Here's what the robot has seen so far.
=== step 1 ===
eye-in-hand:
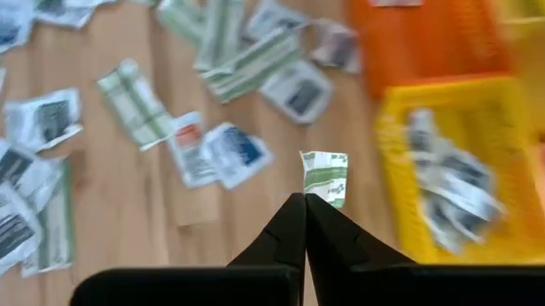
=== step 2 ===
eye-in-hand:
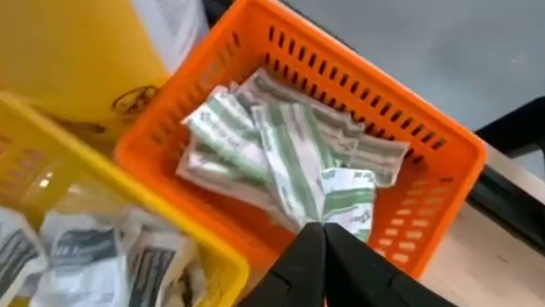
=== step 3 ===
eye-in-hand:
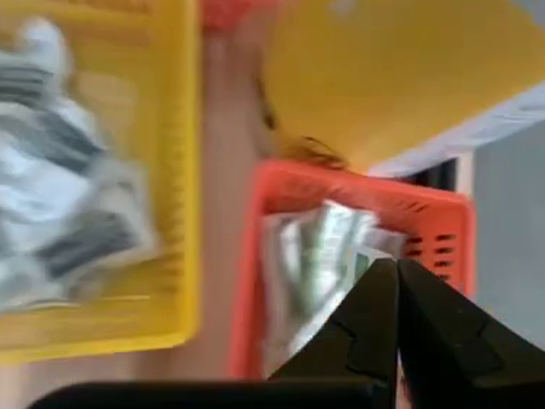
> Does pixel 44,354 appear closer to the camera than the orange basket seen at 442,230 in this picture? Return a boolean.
true
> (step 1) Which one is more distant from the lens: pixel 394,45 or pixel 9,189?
Pixel 394,45 is the farther one.
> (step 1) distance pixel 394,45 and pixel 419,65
32 mm or so.
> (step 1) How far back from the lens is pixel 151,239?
233 mm, roughly.
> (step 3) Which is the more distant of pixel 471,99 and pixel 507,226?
Pixel 507,226 lies farther out.
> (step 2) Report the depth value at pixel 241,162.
That's 204 mm.
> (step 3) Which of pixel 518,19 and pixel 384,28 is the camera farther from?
Pixel 384,28, I'd say.
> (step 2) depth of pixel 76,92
It's about 164 mm away.
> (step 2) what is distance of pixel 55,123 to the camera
197 mm, roughly.
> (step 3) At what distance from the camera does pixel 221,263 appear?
The camera is 250 mm from pixel 221,263.
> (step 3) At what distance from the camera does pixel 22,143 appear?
About 214 mm.
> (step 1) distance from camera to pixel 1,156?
That's 228 mm.
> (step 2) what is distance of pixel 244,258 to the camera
Estimated at 169 mm.
